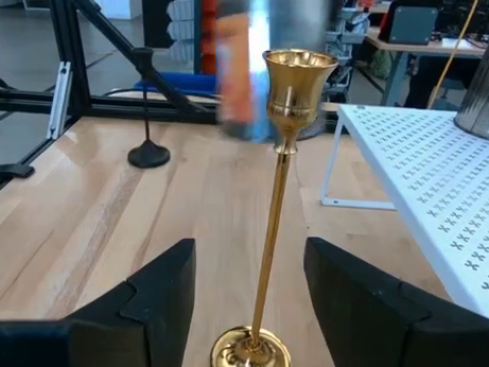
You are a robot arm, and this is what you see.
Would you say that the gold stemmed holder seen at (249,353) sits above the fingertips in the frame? No.
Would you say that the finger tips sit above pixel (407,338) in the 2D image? Yes.
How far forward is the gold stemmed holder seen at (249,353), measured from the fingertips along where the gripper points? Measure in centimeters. 11.2 centimeters in the pointing direction.
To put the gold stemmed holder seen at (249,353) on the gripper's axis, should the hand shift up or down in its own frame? Shift down.
